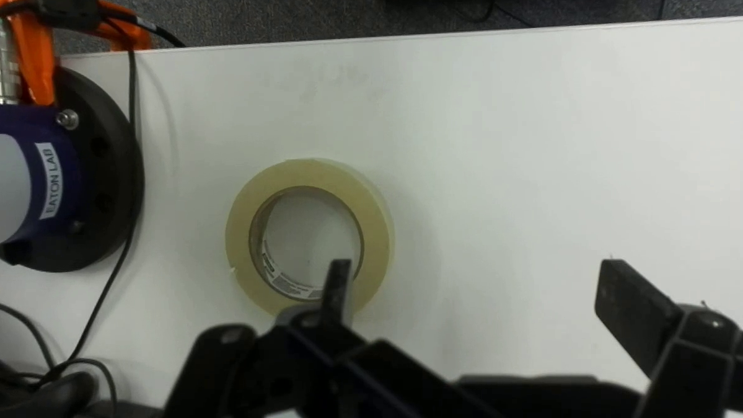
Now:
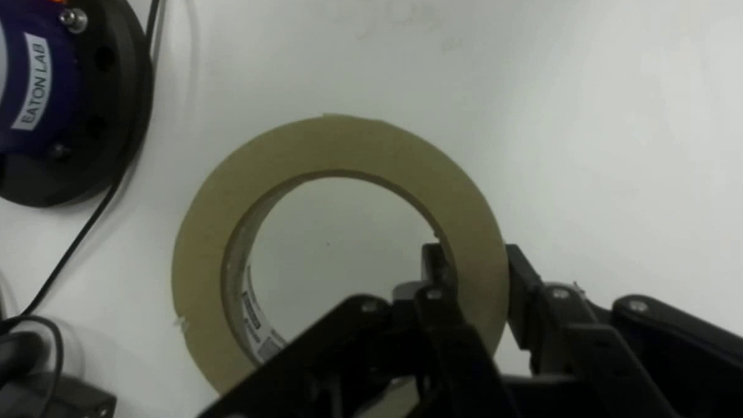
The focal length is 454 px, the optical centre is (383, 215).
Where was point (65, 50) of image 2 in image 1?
[66, 145]
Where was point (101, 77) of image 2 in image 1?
[99, 161]
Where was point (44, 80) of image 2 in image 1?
[57, 176]
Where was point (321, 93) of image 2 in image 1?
[281, 145]
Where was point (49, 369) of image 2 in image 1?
[103, 397]
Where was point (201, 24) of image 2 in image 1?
[172, 103]
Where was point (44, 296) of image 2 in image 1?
[85, 340]
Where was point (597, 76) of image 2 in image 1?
[487, 103]
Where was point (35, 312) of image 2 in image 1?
[79, 355]
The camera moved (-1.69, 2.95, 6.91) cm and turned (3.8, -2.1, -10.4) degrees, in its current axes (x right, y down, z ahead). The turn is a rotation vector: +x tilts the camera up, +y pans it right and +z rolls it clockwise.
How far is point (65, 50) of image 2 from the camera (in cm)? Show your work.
Same point in image 1: (66, 145)
Lens distortion: small
Corrected for the turn = (66, 145) rotated by (-3.8, 2.1, 10.4) degrees = (108, 124)
Parallax in y = 124 - 50 = 74 px
Pixels from centre = 124 - 215 = -91 px
Depth = (focal length * move down - pixels from centre * move ahead) / parallax = (454 * 2.95 - (-91) * 6.91) / 74 = (1339.3 - (-628.81)) / 74 = 1968.11 / 74 = 26.6 cm
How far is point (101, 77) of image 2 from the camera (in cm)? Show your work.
Same point in image 1: (99, 161)
Lens distortion: small
Corrected for the turn = (99, 161) rotated by (-3.8, 2.1, 10.4) degrees = (135, 145)
Parallax in y = 145 - 77 = 68 px
Pixels from centre = 145 - 215 = -70 px
Depth = (focal length * move down - pixels from centre * move ahead) / parallax = (454 * 2.95 - (-70) * 6.91) / 68 = (1339.3 - (-483.7)) / 68 = 1823 / 68 = 26.8 cm
